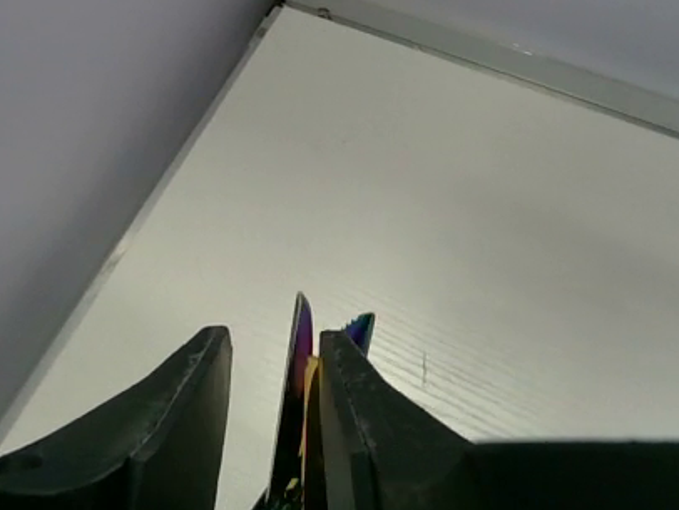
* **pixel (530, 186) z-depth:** 39.1 centimeters.
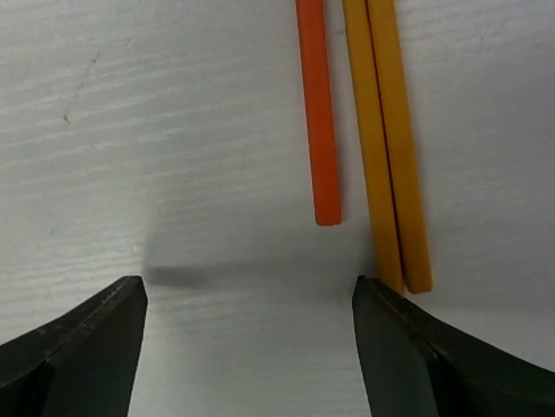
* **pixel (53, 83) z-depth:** 13.3 centimeters.
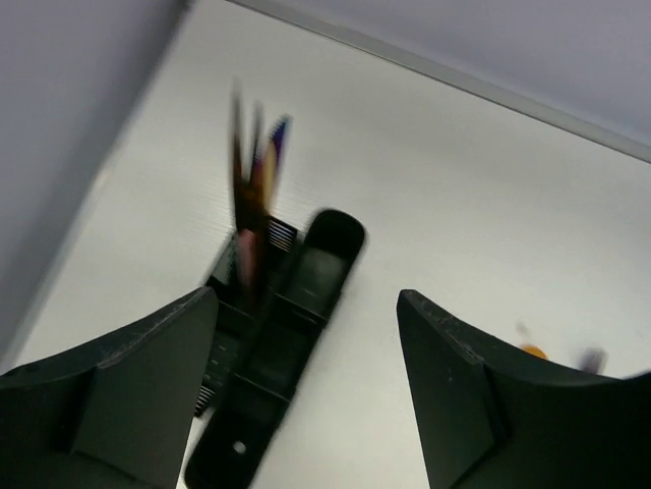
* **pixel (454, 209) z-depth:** 45.6 centimeters.
